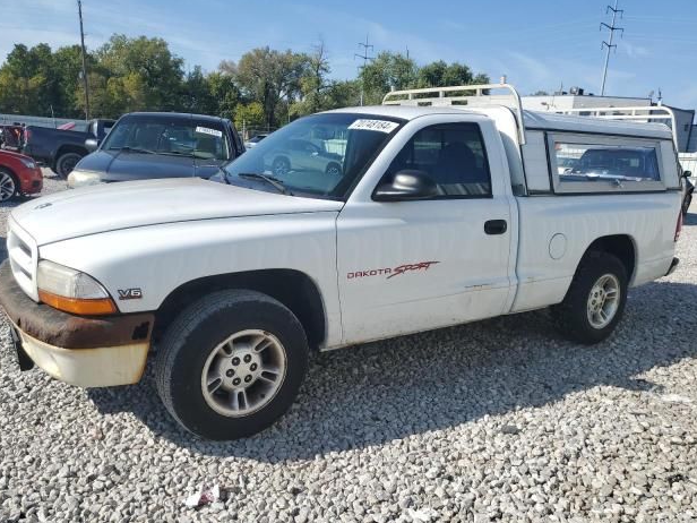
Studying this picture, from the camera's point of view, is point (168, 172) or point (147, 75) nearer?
point (168, 172)

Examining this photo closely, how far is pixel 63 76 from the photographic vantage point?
6977 cm

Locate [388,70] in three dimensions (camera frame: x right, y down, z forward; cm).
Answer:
(453, -2153, 6292)

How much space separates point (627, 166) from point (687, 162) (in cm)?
2380

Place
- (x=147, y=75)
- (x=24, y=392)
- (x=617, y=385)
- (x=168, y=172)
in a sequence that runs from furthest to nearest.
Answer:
(x=147, y=75) → (x=168, y=172) → (x=617, y=385) → (x=24, y=392)

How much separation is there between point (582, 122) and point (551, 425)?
2469mm

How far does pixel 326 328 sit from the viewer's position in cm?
325

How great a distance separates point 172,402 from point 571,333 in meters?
3.31

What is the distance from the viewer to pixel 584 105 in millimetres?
28315

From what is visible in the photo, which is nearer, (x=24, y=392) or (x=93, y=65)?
(x=24, y=392)

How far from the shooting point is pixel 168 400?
9.28ft

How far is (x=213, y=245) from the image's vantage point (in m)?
2.78

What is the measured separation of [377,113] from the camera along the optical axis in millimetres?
3792

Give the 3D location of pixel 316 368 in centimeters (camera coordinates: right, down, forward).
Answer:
(-23, 77, 401)

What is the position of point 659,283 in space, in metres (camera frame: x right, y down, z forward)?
(3.91, 0.28, 7.05)

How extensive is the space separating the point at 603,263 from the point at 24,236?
4163mm

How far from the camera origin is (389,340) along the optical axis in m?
4.55

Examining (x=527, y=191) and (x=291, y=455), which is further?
(x=527, y=191)

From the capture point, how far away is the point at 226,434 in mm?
3007

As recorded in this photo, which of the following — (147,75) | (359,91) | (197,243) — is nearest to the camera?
(197,243)

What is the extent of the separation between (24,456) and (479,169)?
3.16 metres

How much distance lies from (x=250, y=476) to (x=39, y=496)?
95cm

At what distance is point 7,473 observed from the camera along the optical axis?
2679 millimetres
